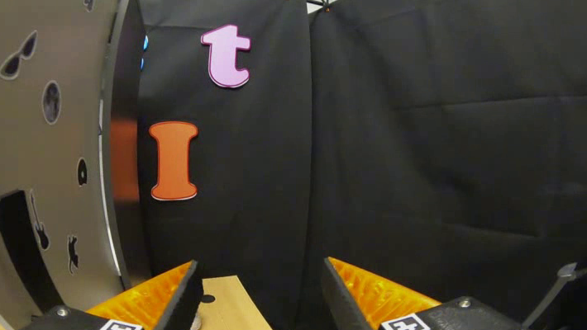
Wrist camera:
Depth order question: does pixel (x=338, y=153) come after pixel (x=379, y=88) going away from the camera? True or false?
true
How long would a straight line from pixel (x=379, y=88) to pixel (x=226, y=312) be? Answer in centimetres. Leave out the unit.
88.7
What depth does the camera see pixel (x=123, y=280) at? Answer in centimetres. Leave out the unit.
36.9
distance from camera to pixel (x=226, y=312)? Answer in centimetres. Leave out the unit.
66.6
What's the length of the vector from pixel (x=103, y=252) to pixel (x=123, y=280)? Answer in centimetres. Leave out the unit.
11.5
